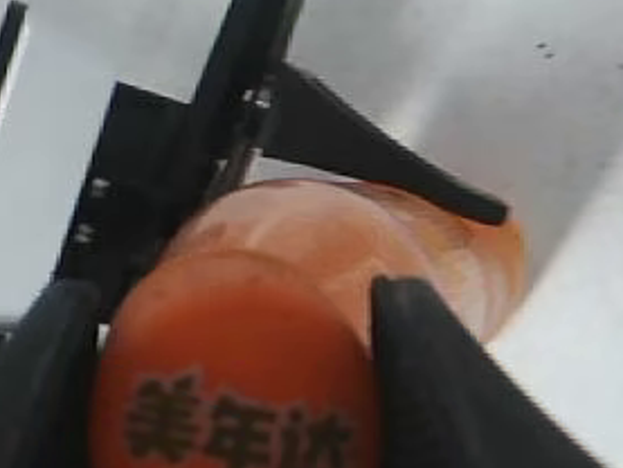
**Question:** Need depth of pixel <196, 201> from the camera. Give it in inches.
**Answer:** About 11.0 in.

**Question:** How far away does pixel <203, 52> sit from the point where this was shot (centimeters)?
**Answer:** It's roughly 41.9 cm from the lens.

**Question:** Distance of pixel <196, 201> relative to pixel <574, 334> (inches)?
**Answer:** Approximately 6.4 in.

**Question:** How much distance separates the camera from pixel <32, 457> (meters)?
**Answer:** It's roughly 0.085 m from the lens.

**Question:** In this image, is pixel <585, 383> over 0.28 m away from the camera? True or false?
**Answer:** True.

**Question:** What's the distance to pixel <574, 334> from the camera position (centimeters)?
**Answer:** It's about 38.4 cm away.

